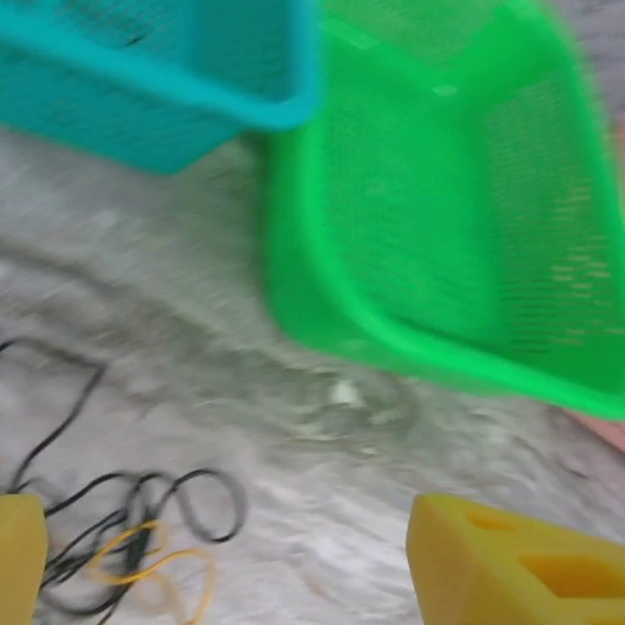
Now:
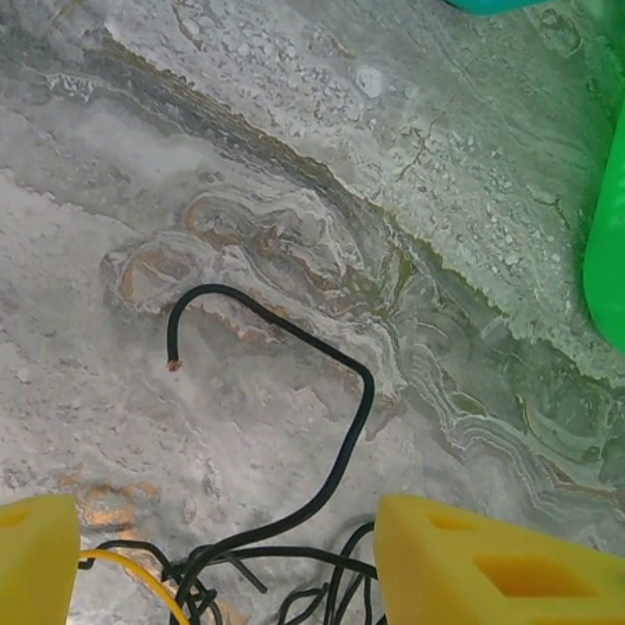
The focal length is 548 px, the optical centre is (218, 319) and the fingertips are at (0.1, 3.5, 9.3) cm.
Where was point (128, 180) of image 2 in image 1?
out of view
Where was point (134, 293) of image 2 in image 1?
out of view
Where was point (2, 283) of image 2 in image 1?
out of view
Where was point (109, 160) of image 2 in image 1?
out of view
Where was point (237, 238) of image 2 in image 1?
[30, 312]
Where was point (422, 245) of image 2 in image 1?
[156, 303]
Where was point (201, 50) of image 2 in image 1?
out of view
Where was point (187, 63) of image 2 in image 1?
out of view
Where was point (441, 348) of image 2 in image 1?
[181, 361]
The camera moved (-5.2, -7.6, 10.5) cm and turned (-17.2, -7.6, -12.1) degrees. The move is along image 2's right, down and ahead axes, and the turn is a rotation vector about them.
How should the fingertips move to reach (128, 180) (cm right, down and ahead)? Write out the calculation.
Same point in image 1: out of view, so can't triangulate
Depth ~ 15.0 cm
Right of the camera = (x - centre x) * depth / focal length = (128 - 218) * 15.0 / 548 = -2.5 cm
Down from the camera = (y - centre y) * depth / focal length = (180 - 319) * 15.0 / 548 = -3.8 cm
Offset = (right, down, depth) - fingertips = (-2.5, -3.8, 15.0) - (0.1, 3.5, 9.3) = (-2.6, -7.3, 5.7) cm
If I closed now, would that point be between the fingertips? no
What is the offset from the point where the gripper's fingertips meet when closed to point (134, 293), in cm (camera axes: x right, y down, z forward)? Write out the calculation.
Same point in image 1: out of view, so can't triangulate
Depth ~ 15.0 cm
Right of the camera = (x - centre x) * depth / focal length = (134 - 218) * 15.0 / 548 = -2.3 cm
Down from the camera = (y - centre y) * depth / focal length = (293 - 319) * 15.0 / 548 = -0.7 cm
Offset = (right, down, depth) - fingertips = (-2.3, -0.7, 15.0) - (0.1, 3.5, 9.3) = (-2.4, -4.2, 5.7) cm
If I closed now, would that point be between the fingertips? no
